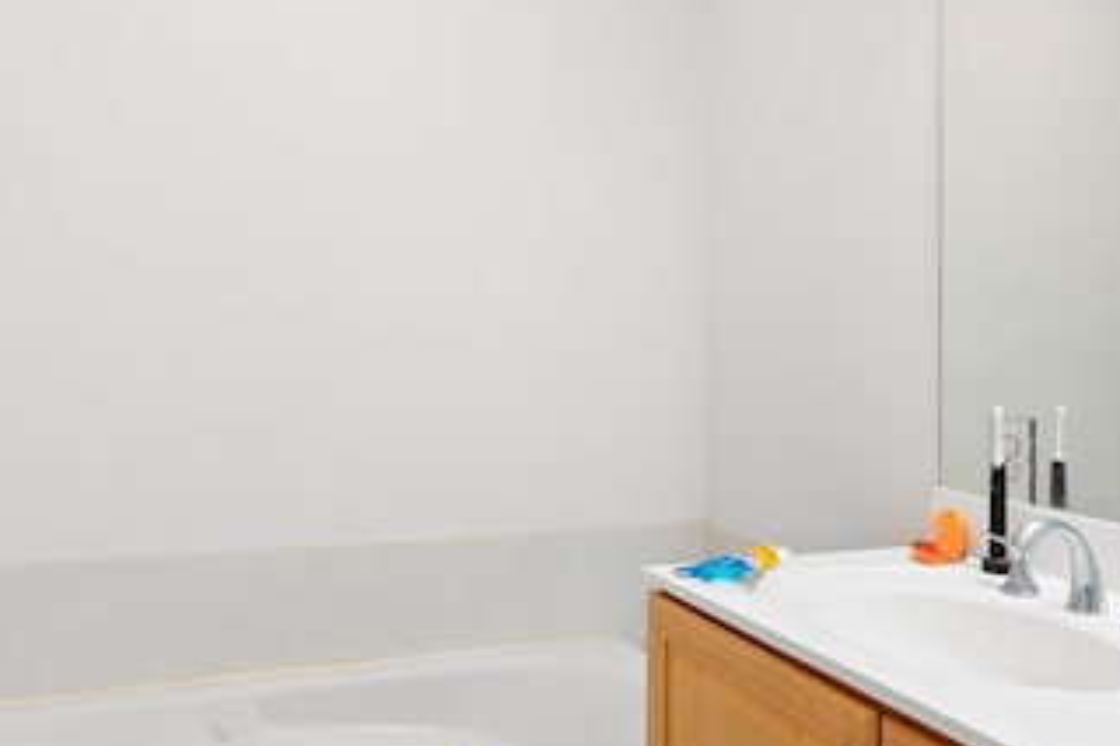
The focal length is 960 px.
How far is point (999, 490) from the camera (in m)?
1.470
